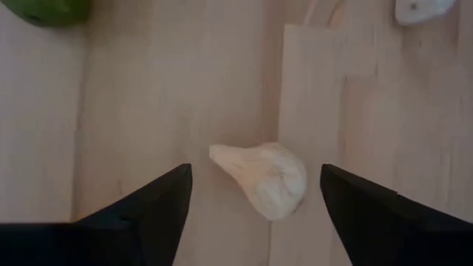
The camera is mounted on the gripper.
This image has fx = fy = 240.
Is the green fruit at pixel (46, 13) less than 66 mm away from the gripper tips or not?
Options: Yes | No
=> No
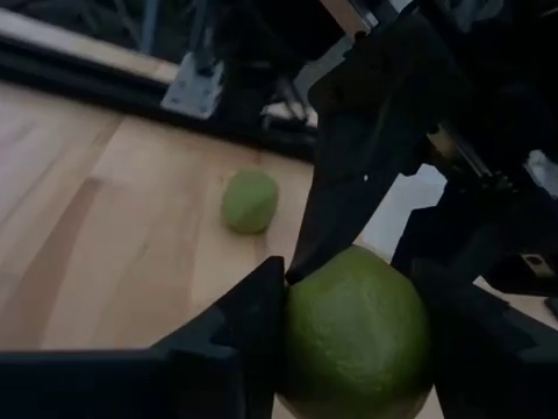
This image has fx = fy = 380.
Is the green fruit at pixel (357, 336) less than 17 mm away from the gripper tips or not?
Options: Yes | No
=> No
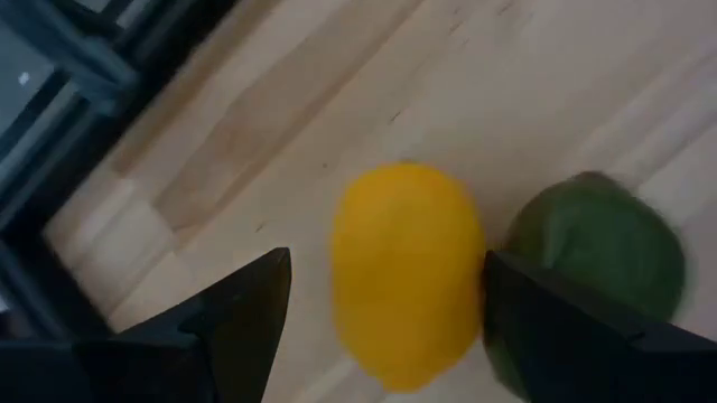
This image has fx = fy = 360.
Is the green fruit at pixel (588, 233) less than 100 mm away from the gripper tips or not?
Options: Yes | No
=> Yes
